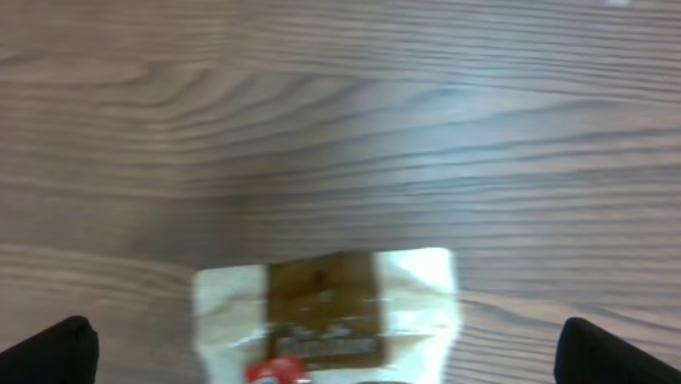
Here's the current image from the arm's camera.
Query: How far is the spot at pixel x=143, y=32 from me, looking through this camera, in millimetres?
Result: roughly 259 millimetres
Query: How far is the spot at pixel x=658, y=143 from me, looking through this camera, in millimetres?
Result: roughly 254 millimetres
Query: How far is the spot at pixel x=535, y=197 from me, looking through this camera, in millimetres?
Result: roughly 258 millimetres
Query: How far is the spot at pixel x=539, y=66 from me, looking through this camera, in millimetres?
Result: roughly 253 millimetres
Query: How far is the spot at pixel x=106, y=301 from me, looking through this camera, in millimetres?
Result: roughly 271 millimetres
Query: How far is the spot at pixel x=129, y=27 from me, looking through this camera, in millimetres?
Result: roughly 259 millimetres
